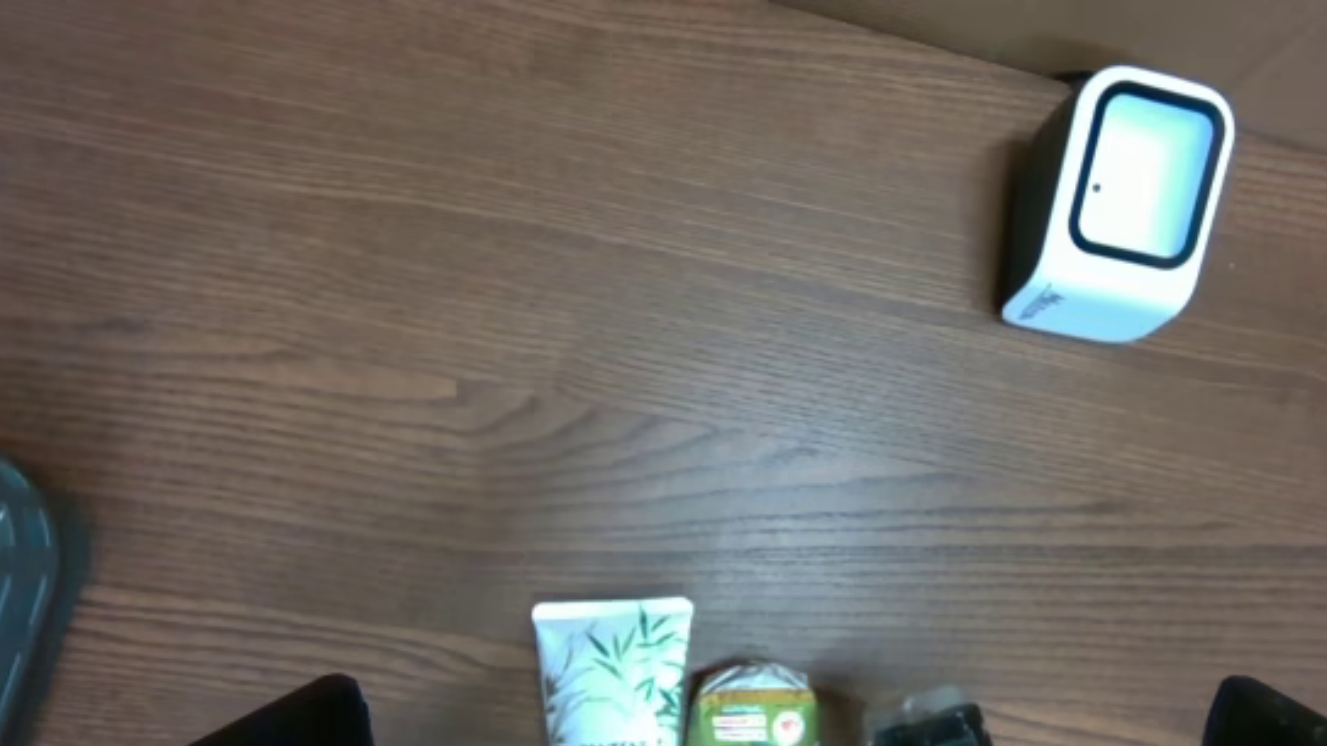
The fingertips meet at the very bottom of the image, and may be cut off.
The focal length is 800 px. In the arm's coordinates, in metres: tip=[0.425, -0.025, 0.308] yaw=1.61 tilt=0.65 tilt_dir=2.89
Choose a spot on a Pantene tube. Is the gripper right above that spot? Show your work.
Pantene tube: pixel (608, 642)
Spot straight below the gripper: (641, 604)
Error right in the picture ≈ -0.016 m
Error up in the picture ≈ -0.018 m
Picture right, in the arm's axes = (cos(yaw), sin(yaw)) = (cos(1.61), sin(1.61)) = (-0.039, 0.999)
Picture up, in the arm's axes = (-sin(yaw), cos(yaw)) = (-0.999, -0.039)
Move = error right × picture right + error up × picture up = -0.016 × (-0.039, 0.999) + (-0.018) × (-0.999, -0.039) = (0.019, -0.015) m
Goal = tip + move = (0.425, -0.025) + (0.019, -0.015) = (0.444, -0.040) m
Distance to move = √(0.019² + (-0.015)²) = 0.024 m
Lined up (within 0.02 m)? 0.024 ≥ 0.02, so no
